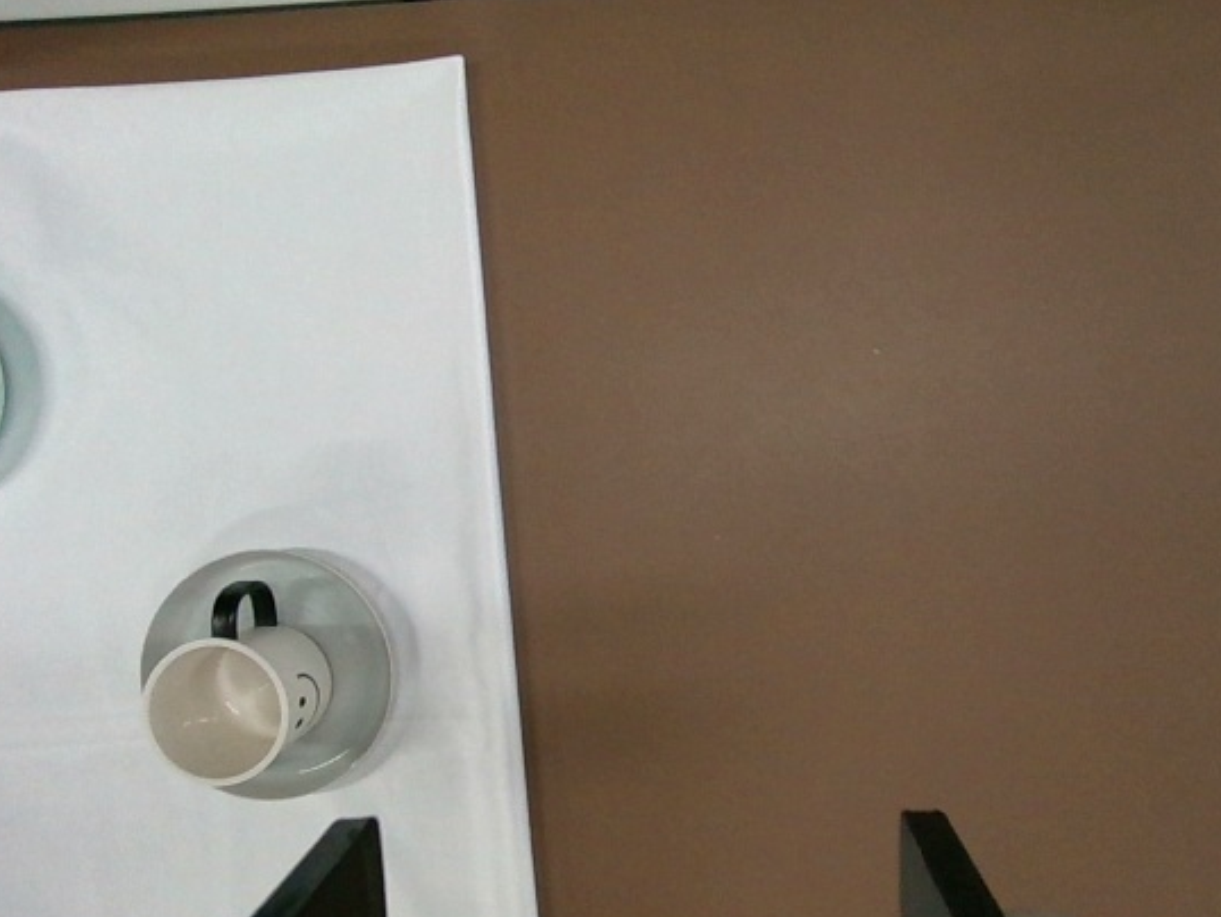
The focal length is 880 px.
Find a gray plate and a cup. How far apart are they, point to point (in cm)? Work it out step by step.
Gray plate: at (318, 602), depth ≈ 64.5 cm
Cup: at (232, 697), depth ≈ 65.0 cm
Difference in the image plane ≈ 9.8 cm
Depth difference = 65.0 - 64.5 = 0.5 cm
Distance = √(difference in the image plane² + depth difference²) = √(9.8² + 0.5²) = 9.8 cm
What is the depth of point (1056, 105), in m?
0.639
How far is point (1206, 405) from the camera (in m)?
0.647
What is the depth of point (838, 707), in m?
0.657
